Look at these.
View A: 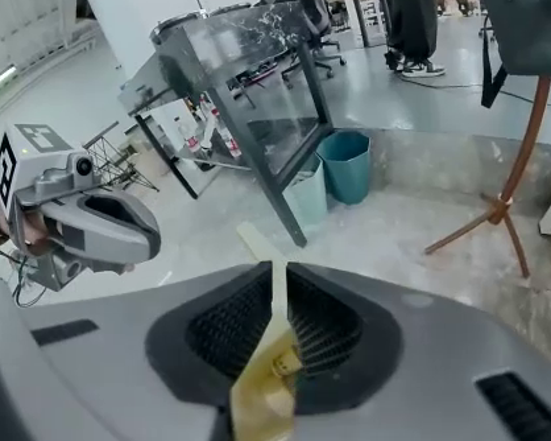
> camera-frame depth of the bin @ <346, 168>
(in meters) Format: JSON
{"answer_m": 0.726}
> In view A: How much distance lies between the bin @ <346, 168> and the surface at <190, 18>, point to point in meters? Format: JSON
{"answer_m": 2.101}
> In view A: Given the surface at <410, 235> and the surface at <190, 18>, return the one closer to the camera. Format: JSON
{"answer": "surface at <410, 235>"}
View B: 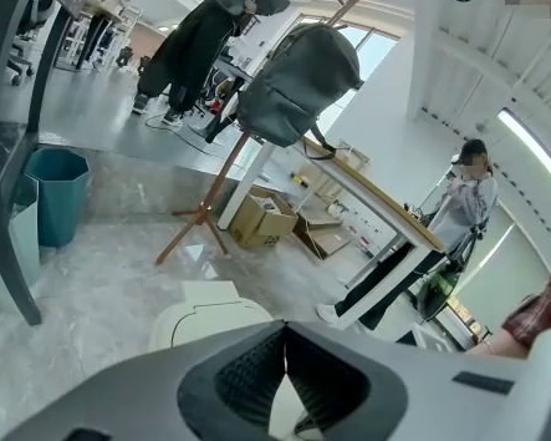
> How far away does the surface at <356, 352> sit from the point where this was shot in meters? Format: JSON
{"answer_m": 0.061}
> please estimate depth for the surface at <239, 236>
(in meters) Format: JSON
{"answer_m": 1.234}
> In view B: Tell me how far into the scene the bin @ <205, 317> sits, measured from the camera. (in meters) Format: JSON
{"answer_m": 0.258}
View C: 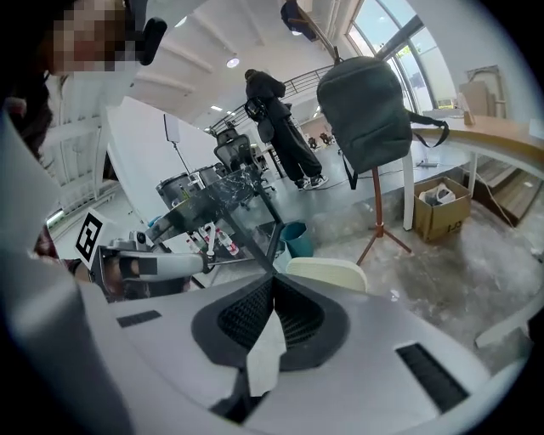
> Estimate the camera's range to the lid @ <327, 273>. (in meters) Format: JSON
{"answer_m": 0.249}
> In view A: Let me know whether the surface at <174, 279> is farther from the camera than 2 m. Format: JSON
{"answer": false}
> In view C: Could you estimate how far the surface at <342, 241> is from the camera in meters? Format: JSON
{"answer_m": 1.030}
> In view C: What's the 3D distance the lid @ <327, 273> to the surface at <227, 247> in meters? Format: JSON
{"answer_m": 0.790}
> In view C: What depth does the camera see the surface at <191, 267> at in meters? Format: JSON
{"answer_m": 0.127}
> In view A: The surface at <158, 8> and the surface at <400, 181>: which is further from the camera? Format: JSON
{"answer": "surface at <158, 8>"}
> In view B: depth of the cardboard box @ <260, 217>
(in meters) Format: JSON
{"answer_m": 1.131}
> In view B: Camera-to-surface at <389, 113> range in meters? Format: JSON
{"answer_m": 3.057}
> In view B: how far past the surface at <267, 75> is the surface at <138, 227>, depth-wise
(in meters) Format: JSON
{"answer_m": 0.332}
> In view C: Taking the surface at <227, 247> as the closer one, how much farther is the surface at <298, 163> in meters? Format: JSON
{"answer_m": 0.670}
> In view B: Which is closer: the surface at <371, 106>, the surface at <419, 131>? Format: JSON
{"answer": "surface at <419, 131>"}
